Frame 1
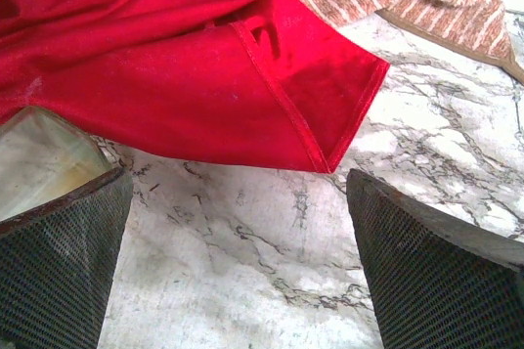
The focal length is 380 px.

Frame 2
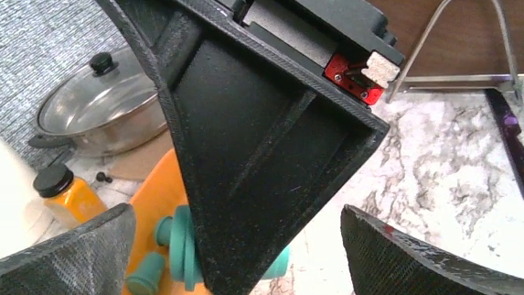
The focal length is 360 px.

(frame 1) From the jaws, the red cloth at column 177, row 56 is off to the left as seen in the photo.
